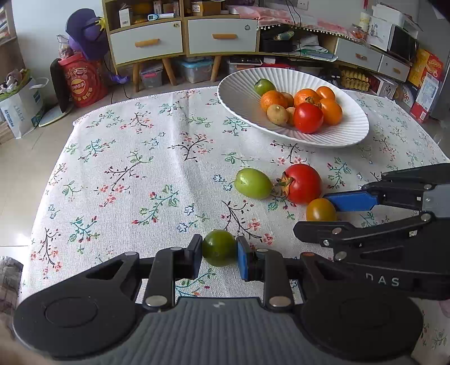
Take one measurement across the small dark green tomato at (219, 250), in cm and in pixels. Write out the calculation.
Physical size ≈ 2.6 cm
Edge pixels: (219, 229), (219, 266)
Size in the image = 266 - 229 = 37 px
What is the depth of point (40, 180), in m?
0.644
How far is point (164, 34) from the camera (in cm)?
76.4
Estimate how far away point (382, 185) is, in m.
0.127
